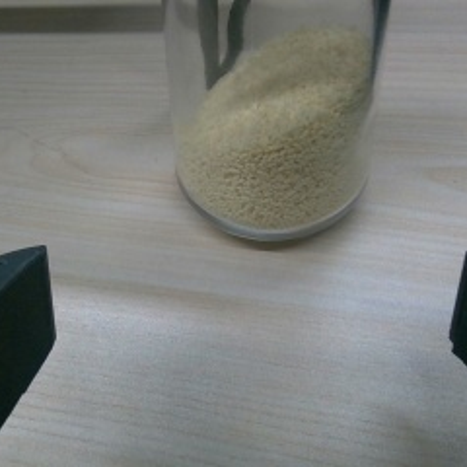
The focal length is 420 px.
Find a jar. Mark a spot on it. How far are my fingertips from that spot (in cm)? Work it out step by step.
Where the fingertips would meet: at (245, 258), depth: about 11.2 cm
Jar: at (273, 59), depth: about 15.9 cm
Ahead = object depth - fingertip depth = 15.9 - 11.2 = 4.7 cm
Right of the fingertips: about 1.4 cm
Down from the fingertips: about -7.2 cm
Distance = sqrt(ahead^2 + right^2 + down^2) = sqrt(4.7^2 + 1.4^2 + (-7.2)^2) = 8.7 cm
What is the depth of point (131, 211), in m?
0.24
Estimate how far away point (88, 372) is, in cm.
17.9
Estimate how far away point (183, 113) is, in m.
0.19
